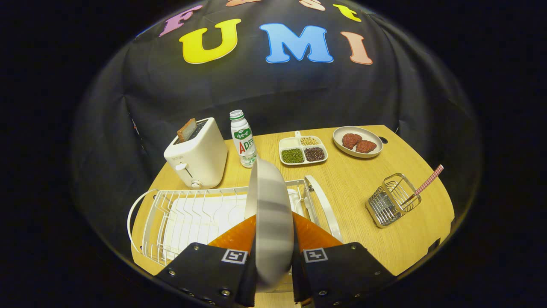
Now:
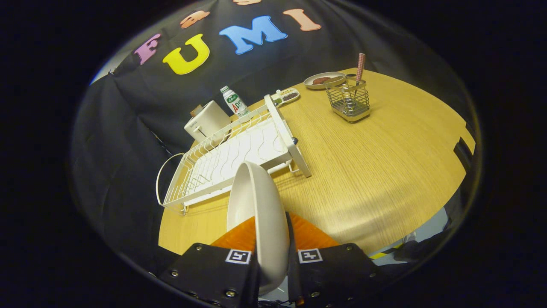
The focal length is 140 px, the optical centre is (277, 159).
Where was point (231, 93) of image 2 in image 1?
[244, 126]
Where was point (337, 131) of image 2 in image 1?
[361, 236]
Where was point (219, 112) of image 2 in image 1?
[217, 143]
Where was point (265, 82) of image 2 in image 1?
[281, 111]
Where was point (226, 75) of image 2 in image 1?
[241, 83]
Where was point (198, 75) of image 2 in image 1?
[207, 71]
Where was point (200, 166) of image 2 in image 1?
[178, 213]
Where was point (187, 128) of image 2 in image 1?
[168, 158]
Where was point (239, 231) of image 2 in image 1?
on the gripper
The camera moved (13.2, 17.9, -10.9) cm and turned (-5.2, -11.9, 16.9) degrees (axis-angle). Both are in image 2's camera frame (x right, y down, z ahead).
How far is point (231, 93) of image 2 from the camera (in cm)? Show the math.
In image 1: (244, 126)
Lens distortion: too large to triangulate
Depth ≈ 47.0 cm
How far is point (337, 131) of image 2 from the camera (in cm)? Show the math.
In image 1: (361, 236)
Lens distortion: too large to triangulate
Depth ≈ 29.3 cm
